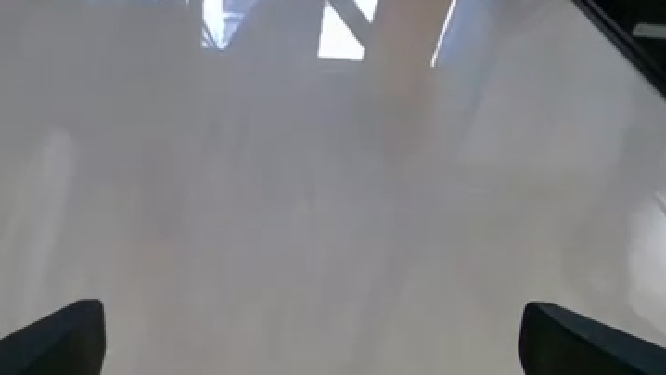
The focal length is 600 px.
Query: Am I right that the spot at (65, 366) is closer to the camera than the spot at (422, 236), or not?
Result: yes
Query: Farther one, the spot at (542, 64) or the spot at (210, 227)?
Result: spot at (542, 64)
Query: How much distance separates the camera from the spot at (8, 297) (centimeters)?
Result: 20.6
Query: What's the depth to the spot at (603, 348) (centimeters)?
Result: 8.8
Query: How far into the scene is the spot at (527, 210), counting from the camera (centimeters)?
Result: 31.3
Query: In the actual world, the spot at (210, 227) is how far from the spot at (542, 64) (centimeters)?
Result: 28.9
